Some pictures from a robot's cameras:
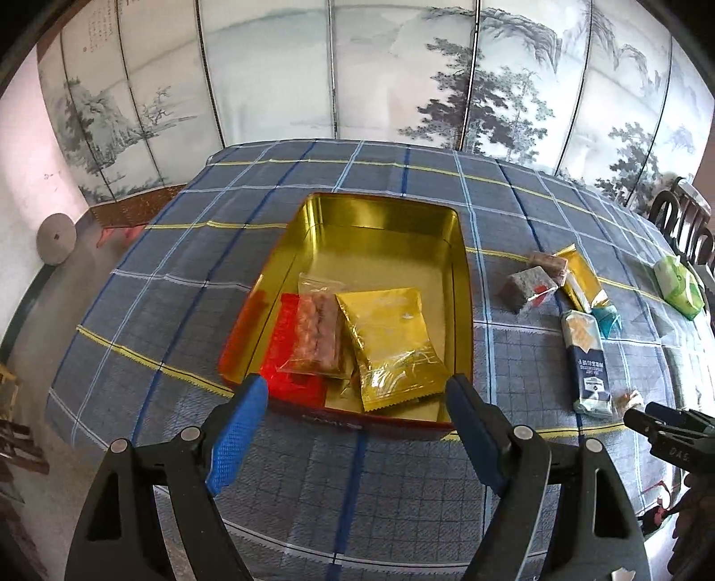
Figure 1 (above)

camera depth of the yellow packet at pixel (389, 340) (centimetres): 19.2
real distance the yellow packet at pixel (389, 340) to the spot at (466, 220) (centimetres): 24.8
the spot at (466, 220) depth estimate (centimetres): 34.9
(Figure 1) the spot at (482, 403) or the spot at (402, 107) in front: spot at (482, 403)
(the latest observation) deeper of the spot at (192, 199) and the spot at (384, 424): spot at (192, 199)
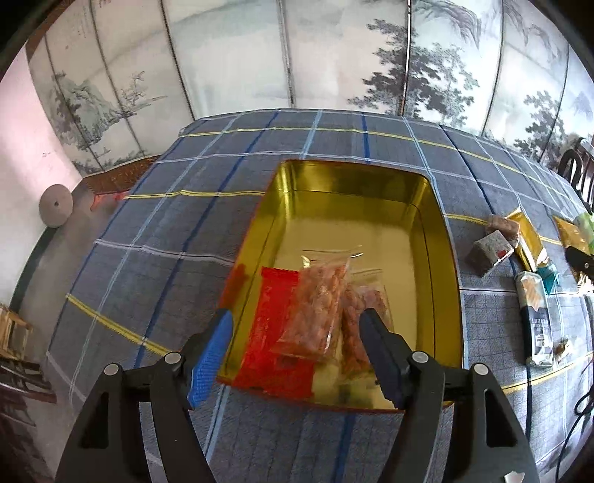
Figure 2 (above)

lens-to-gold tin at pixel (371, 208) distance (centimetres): 25.9
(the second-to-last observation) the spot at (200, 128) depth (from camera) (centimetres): 87.3
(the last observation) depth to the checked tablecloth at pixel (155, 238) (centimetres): 26.4
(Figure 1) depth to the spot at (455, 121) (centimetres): 78.9
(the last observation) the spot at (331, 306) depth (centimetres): 15.6
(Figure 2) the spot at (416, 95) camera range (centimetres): 68.7
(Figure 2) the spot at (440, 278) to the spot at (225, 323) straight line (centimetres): 17.9
